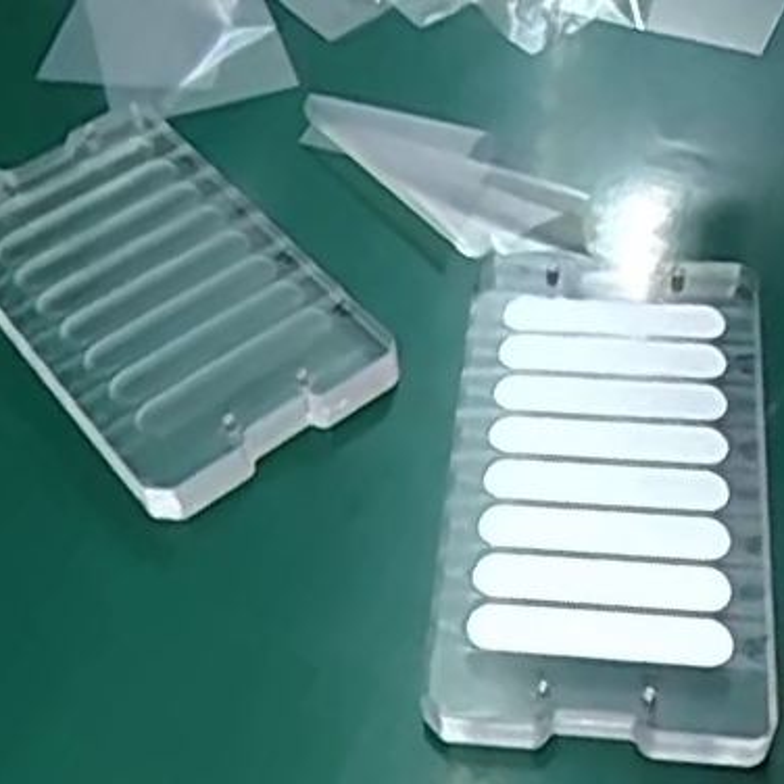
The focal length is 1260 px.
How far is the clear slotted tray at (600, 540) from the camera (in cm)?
27.7
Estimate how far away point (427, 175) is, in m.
0.34
